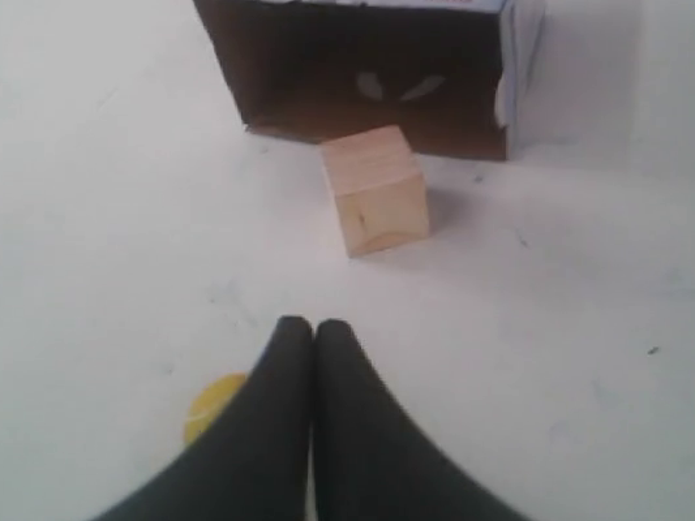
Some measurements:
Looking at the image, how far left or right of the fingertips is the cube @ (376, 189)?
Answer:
Right 4.4 centimetres.
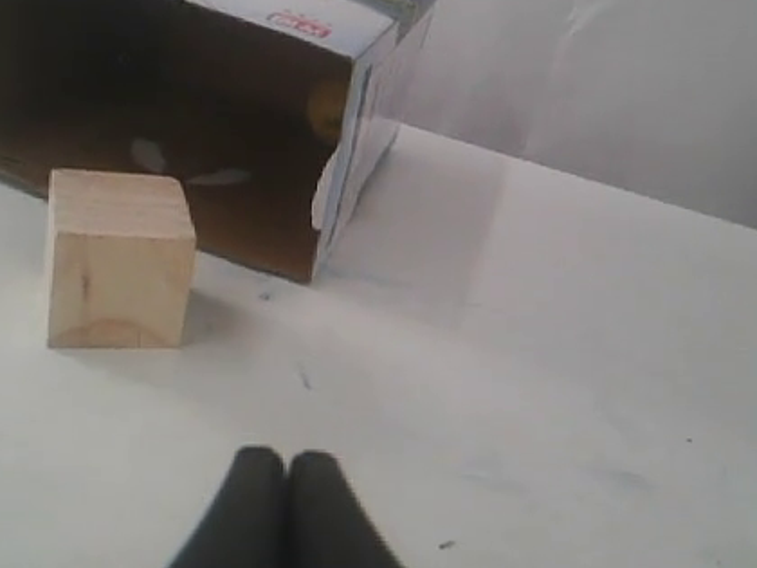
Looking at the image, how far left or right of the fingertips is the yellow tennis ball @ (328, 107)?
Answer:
Right 2.5 centimetres.
